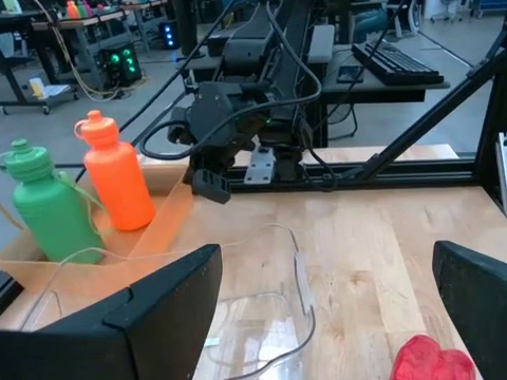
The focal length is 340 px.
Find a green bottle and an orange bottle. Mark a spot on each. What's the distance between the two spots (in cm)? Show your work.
Green bottle: at (48, 206), depth ~ 42.7 cm
Orange bottle: at (117, 173), depth ~ 51.4 cm
Gap across the image ~ 6.4 cm
Depth gap = 51.4 - 42.7 = 8.7 cm
Distance = sqrt(gap across the image**2 + depth gap**2) = sqrt(6.4**2 + 8.7**2) = 10.8 cm
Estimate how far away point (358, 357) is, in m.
0.362
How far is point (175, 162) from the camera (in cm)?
69.3
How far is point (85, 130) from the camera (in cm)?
47.9
